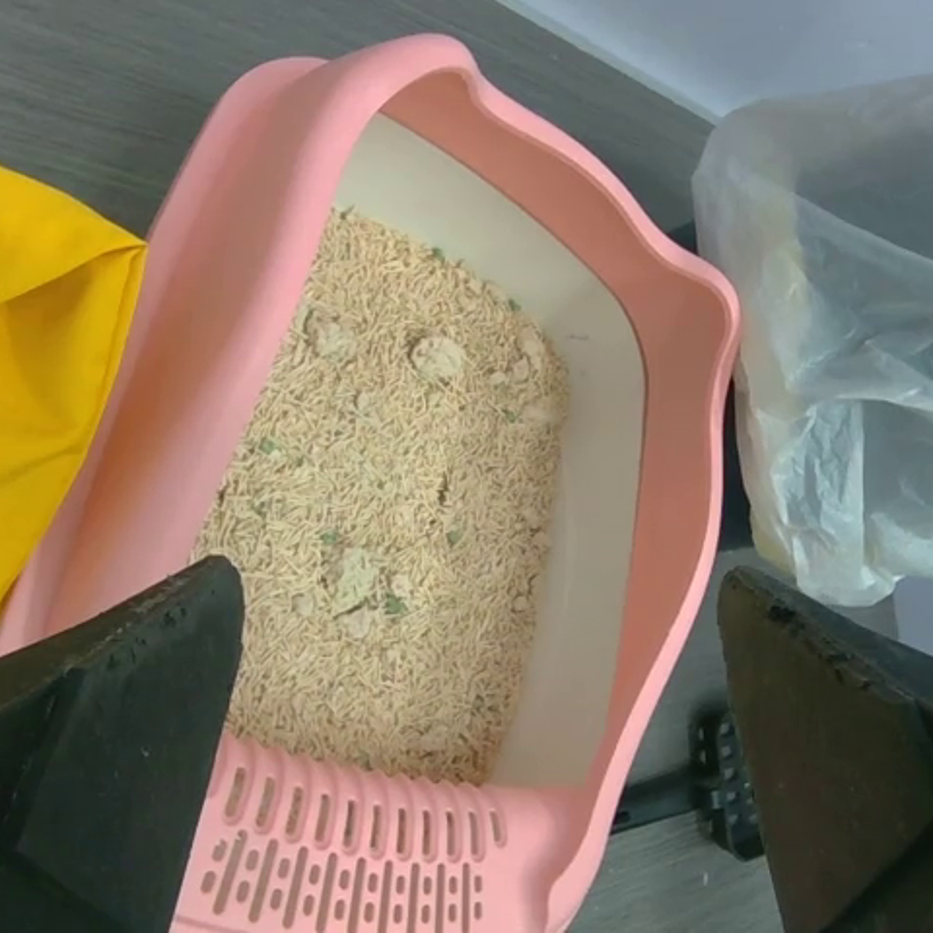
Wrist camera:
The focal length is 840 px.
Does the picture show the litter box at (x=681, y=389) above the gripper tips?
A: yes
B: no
A: yes
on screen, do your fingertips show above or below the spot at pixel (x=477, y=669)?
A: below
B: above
B: above
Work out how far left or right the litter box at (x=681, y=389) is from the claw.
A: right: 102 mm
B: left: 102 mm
A: right: 102 mm
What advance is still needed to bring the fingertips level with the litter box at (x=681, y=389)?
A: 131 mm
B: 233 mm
B: 233 mm
